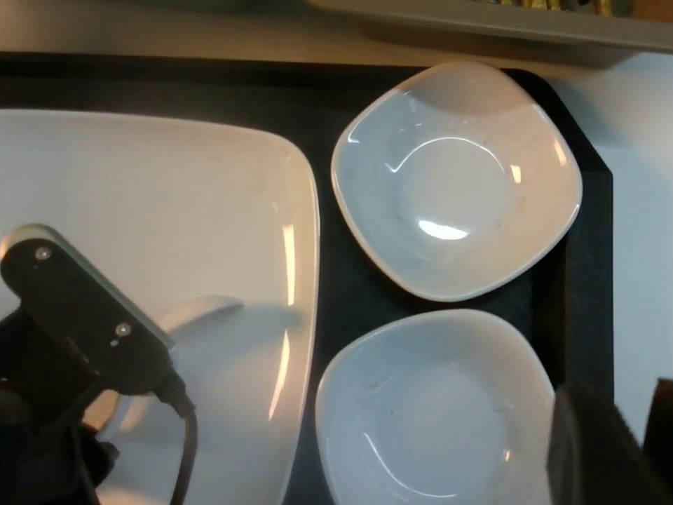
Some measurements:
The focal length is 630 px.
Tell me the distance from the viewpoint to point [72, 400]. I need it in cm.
25.0 cm
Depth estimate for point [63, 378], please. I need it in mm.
249 mm
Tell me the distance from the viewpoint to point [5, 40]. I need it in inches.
17.2 in
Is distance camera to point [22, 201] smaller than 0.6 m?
Yes
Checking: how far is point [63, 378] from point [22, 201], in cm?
19.8 cm
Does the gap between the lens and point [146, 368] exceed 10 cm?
Yes
